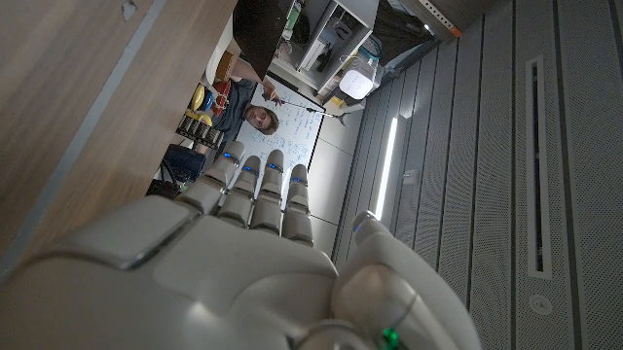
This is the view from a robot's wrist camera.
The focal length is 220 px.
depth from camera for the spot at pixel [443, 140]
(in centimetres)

About 173.1 cm from the camera.

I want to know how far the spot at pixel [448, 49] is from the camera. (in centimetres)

Depth: 197.1 cm.

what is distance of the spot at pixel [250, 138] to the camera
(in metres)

Maybe 2.059 m.

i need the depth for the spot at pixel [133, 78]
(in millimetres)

I'd estimate 231 mm.

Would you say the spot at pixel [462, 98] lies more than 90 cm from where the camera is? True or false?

true

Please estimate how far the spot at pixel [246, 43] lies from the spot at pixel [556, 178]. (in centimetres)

Approximately 158.7 cm.

